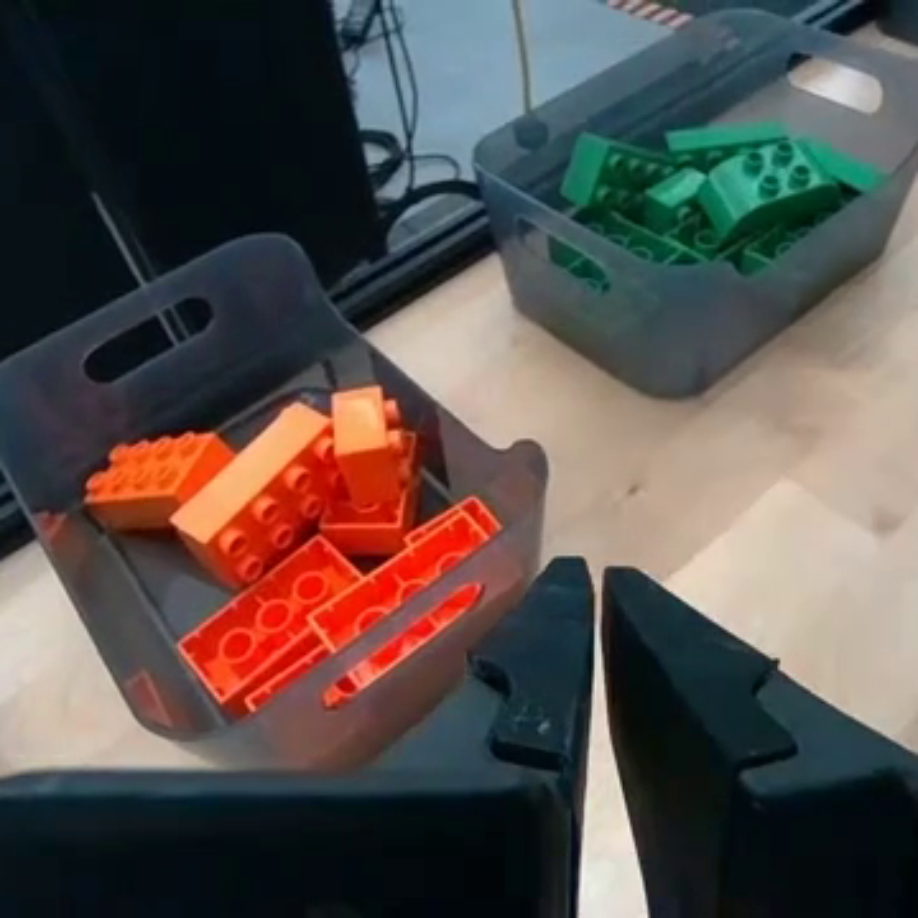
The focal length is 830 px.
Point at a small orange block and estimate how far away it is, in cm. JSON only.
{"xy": [365, 416], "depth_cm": 30.7}
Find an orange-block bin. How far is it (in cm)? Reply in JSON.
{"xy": [253, 646], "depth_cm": 28.8}
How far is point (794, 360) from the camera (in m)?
0.381
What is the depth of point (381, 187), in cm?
205.0
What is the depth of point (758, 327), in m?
0.368
